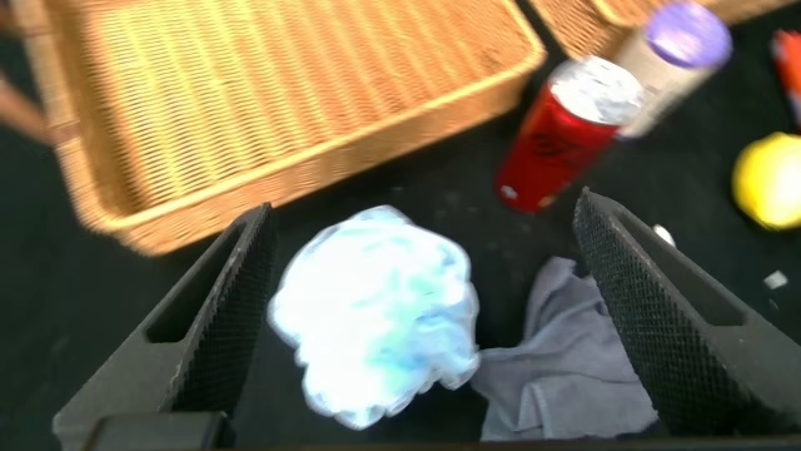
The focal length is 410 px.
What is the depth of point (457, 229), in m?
0.371
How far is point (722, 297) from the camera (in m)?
0.080
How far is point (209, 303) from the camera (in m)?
0.083
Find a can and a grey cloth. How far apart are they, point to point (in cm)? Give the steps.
Can: pixel (591, 93), depth ≈ 25.4 cm
Grey cloth: pixel (560, 386), depth ≈ 30.1 cm
Gap across the image ≈ 20.4 cm
Depth gap = 30.1 − 25.4 = 4.7 cm
Distance = √(gap across the image² + depth gap²) = √(20.4² + 4.7²) = 20.9 cm
